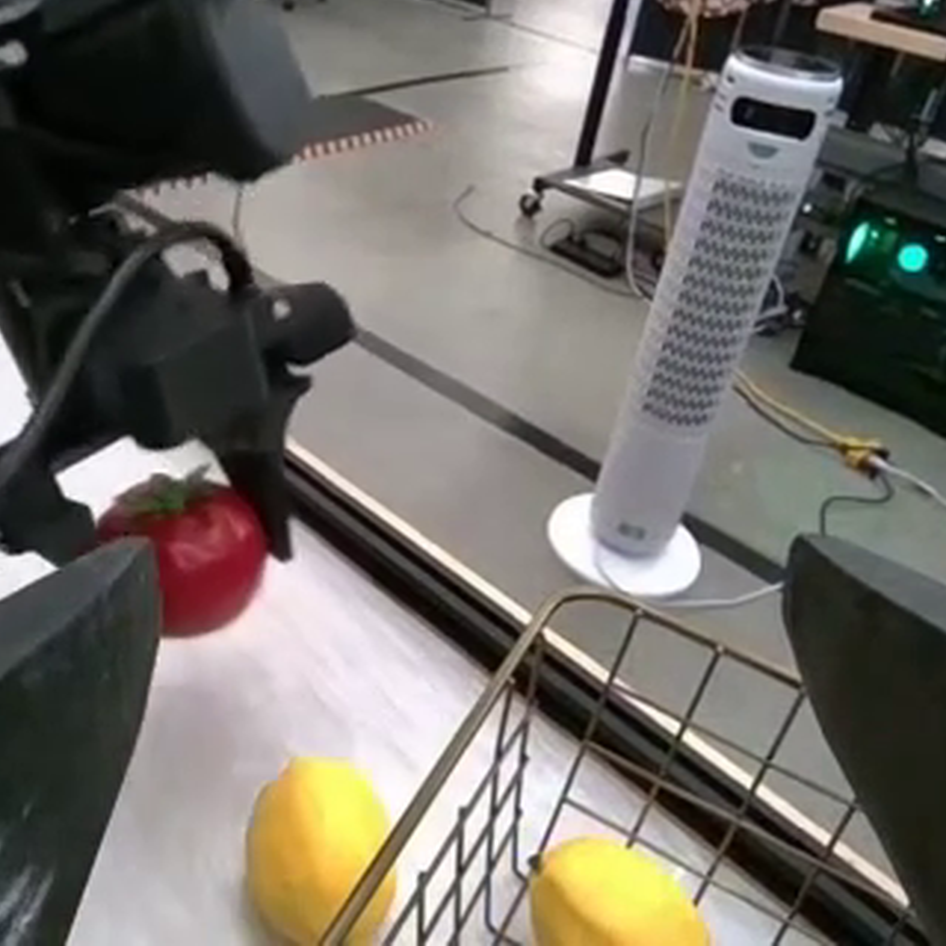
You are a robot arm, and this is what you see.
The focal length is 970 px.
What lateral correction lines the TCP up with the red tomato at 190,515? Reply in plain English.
The horizontal offset in the image from the tool tip to the red tomato at 190,515 is 3.5 in to the left.
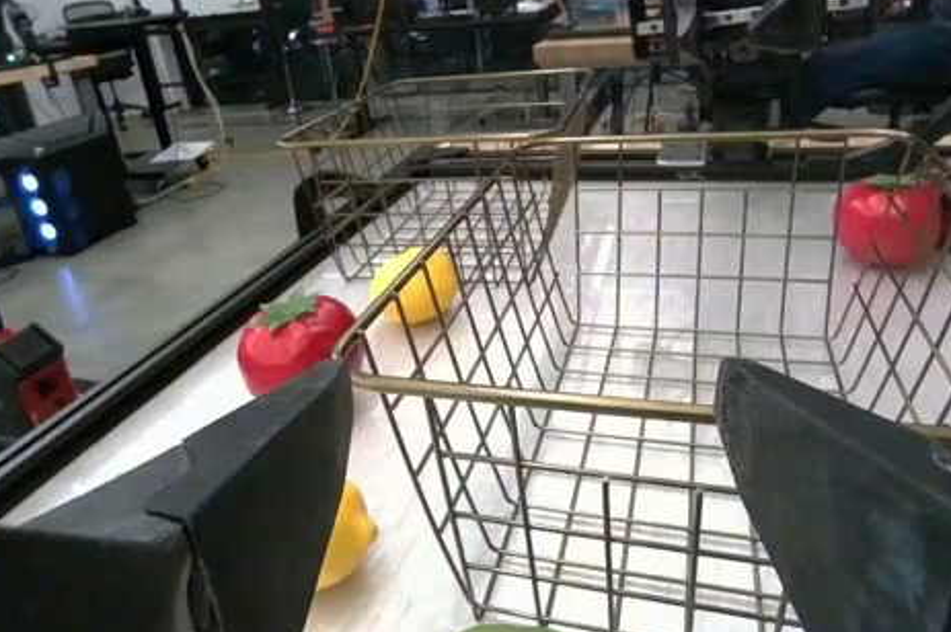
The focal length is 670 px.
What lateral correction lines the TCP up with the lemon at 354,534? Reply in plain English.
The horizontal offset in the image from the tool tip to the lemon at 354,534 is 2.2 in to the left.
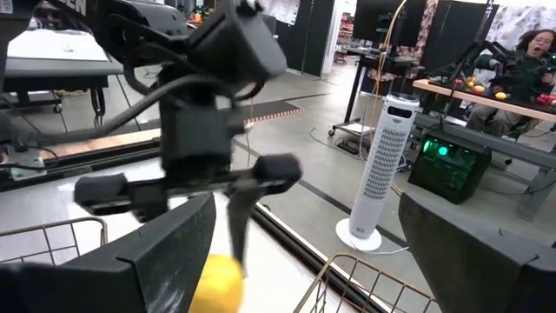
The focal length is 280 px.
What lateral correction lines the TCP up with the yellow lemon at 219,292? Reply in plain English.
The horizontal offset in the image from the tool tip to the yellow lemon at 219,292 is 2.3 in to the left.
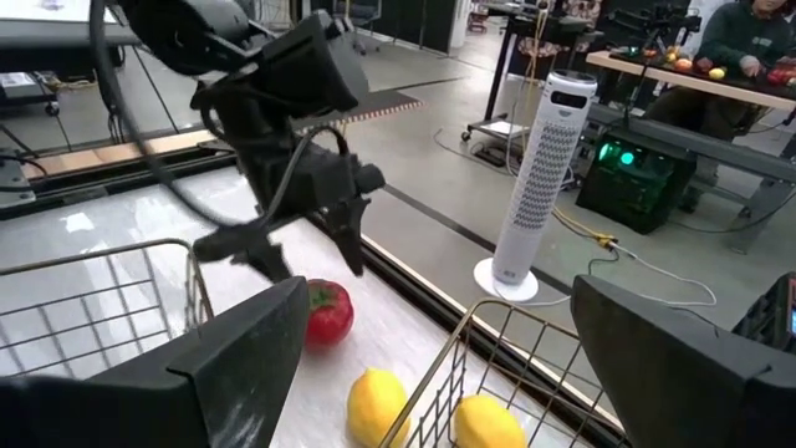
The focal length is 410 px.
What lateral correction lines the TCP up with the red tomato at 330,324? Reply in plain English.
The horizontal offset in the image from the tool tip to the red tomato at 330,324 is 3.2 in to the left.
